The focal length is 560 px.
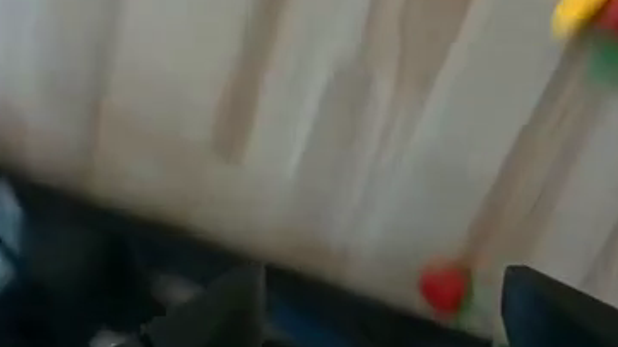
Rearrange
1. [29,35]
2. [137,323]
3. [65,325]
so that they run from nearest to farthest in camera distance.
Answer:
[65,325]
[29,35]
[137,323]

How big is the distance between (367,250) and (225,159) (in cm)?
8.5

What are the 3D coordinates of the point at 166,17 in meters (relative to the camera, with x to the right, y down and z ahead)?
(-0.063, -0.069, 0.250)

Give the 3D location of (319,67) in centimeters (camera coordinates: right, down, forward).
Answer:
(0.5, -4.7, 24.8)

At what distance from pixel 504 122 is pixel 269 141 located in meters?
0.11

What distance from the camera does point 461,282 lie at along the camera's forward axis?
0.28m

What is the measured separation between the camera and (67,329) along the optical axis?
0.771 feet

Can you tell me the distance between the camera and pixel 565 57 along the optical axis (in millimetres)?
228

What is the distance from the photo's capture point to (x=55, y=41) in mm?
264

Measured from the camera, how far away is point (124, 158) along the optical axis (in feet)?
0.93

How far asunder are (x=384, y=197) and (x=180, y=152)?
4.03 inches

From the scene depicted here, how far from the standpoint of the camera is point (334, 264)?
289 millimetres

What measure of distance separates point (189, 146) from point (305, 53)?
0.245ft

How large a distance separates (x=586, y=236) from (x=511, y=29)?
0.355 feet

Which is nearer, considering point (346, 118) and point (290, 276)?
point (346, 118)

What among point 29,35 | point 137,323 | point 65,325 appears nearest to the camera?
point 65,325

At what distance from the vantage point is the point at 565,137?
0.795 feet

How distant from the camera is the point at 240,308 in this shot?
8.5 centimetres

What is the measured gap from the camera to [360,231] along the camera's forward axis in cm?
27.9

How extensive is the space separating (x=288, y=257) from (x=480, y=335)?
4.47 inches

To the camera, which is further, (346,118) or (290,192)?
(290,192)

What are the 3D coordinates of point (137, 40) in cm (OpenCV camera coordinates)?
(-7.7, -6.0, 25.7)
